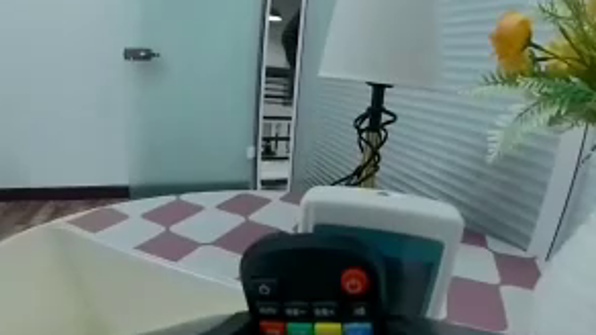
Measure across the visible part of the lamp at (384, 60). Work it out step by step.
Actual size ~ 13.6 cm
Edges: (321, 60), (437, 60)
Size in the image = 437 - 321 = 116 px
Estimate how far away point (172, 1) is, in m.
1.77
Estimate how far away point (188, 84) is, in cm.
196.8
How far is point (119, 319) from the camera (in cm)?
17.3
